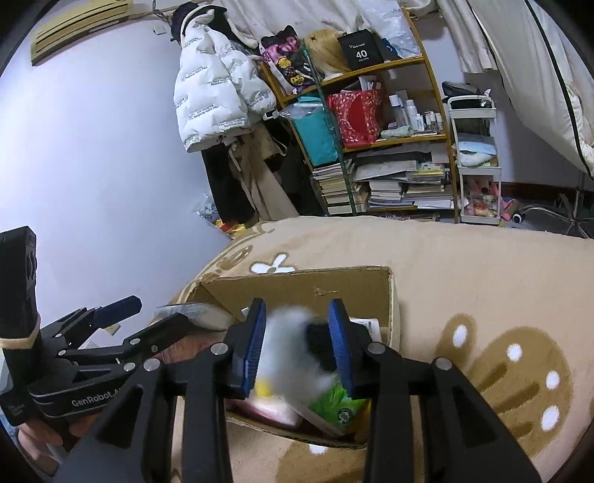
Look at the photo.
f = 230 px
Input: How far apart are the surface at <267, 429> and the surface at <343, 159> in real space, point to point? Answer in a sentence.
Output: It's about 93.4 cm.
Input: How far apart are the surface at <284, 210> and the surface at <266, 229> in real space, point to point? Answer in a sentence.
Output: It's about 60.2 cm.
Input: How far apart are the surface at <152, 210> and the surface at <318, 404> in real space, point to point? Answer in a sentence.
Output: It's about 126.1 cm.
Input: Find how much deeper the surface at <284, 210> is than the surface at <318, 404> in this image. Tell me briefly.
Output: 109.7 cm.
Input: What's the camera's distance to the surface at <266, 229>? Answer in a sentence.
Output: I'd estimate 63.0 cm.
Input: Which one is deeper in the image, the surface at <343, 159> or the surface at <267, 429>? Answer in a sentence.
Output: The surface at <343, 159> is further.
